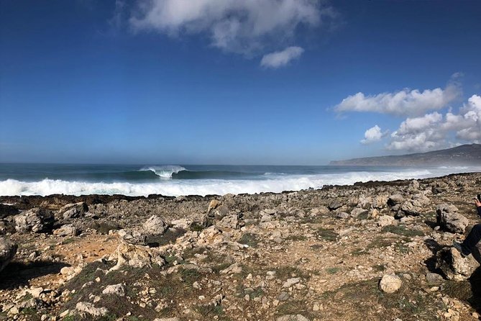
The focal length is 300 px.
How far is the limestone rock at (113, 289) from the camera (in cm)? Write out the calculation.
Edges: (102, 293), (124, 289)
Actual span: about 40.1 cm
Span in pixels = sqrt((124 - 102)^2 + (293 - 289)^2) = 22 px
Distance = focal length * actual span / span in pixels = 300 * 40.1 / 22 = 546.8 cm
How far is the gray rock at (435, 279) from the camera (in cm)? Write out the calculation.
Edges: (425, 276), (443, 280)
Actual span: about 32.2 cm
Span in pixels = sqrt((443 - 425)^2 + (280 - 276)^2) = 18 px
Distance = focal length * actual span / span in pixels = 300 * 32.2 / 18 = 536.7 cm
